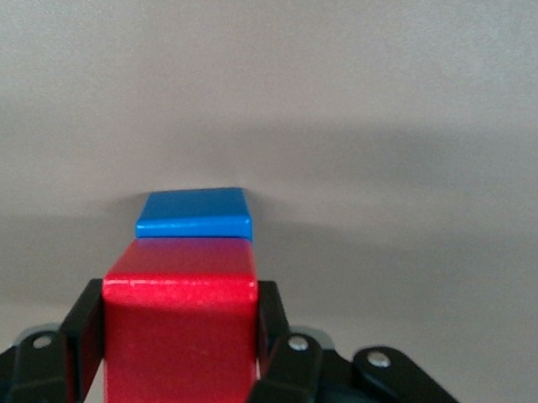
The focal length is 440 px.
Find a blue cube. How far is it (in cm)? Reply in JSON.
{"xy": [195, 213], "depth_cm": 19.5}
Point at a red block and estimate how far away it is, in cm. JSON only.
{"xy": [179, 325], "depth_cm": 14.4}
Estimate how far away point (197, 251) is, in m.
0.169
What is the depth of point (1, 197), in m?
0.232
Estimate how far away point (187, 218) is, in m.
0.191
